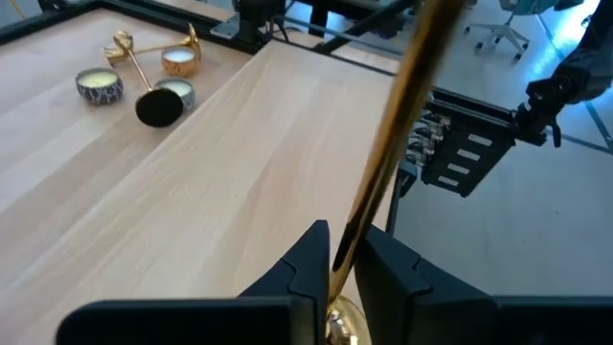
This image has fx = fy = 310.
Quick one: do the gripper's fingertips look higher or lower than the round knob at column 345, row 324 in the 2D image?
Higher

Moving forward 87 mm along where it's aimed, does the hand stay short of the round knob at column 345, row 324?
Nope

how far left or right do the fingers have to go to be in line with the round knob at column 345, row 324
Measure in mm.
Right 11 mm

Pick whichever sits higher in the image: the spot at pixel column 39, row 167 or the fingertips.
The spot at pixel column 39, row 167

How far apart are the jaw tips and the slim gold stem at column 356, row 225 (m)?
About 0.024 m

